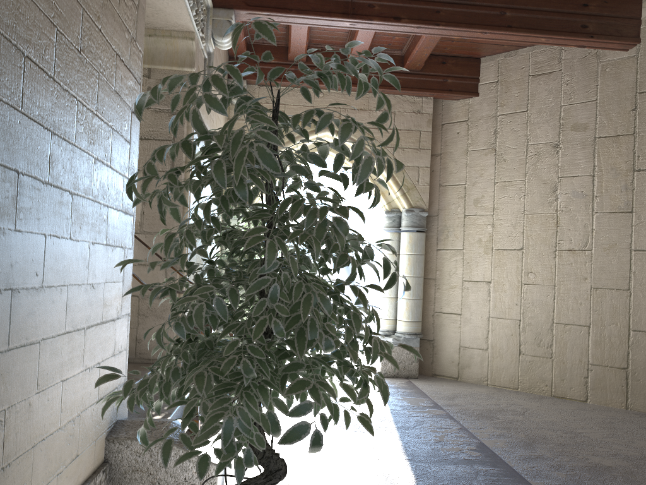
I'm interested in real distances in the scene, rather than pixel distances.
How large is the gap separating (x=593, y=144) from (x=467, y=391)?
251 centimetres

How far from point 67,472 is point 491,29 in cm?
407

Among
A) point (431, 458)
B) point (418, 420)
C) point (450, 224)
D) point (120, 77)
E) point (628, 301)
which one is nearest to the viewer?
point (120, 77)

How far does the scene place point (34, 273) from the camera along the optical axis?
1401 millimetres

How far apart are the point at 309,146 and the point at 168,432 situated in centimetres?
490

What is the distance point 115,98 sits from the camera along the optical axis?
6.54 ft

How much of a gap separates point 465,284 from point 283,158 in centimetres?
442

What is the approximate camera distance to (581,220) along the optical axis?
16.6 feet

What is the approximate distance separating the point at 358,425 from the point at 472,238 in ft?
8.78

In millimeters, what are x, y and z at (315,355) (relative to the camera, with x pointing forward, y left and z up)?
(1485, 21, -230)

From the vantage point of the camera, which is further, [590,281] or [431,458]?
[590,281]

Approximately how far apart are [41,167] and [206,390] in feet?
2.33

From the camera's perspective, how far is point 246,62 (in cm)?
557

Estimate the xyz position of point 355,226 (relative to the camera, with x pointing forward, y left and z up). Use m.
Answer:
(7.67, -0.45, 0.58)

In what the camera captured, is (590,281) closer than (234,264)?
No

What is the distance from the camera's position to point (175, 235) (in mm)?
1233

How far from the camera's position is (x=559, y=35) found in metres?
4.28

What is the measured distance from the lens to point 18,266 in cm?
132

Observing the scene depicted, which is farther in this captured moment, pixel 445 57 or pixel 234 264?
pixel 445 57

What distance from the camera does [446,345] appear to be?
19.3 ft

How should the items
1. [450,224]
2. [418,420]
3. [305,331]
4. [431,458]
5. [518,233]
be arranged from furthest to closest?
[450,224] → [518,233] → [418,420] → [431,458] → [305,331]

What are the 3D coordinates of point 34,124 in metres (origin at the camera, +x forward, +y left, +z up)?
(1.36, 0.70, 0.35)

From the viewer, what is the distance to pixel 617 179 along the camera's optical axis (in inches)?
192
